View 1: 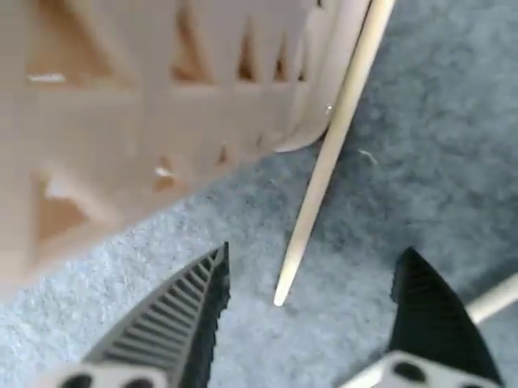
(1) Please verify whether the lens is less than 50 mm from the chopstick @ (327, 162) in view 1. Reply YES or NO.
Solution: NO
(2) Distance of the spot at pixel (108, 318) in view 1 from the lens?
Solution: 198 mm
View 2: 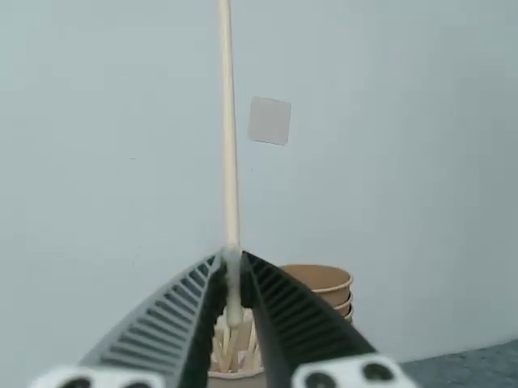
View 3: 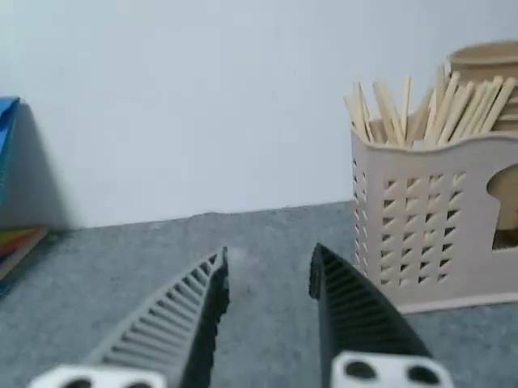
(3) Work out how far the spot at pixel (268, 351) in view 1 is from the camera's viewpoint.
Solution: 158 mm
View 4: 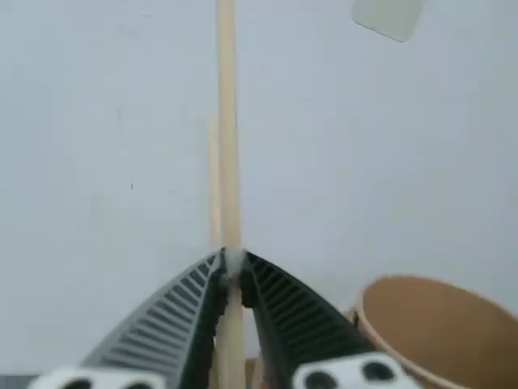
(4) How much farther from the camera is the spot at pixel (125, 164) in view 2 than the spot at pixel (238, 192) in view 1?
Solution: 293 mm
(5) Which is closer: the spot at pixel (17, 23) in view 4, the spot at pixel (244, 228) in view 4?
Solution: The spot at pixel (17, 23) in view 4
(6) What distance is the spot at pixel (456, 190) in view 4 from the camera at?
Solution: 365 mm
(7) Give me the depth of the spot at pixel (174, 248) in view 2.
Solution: 458 mm
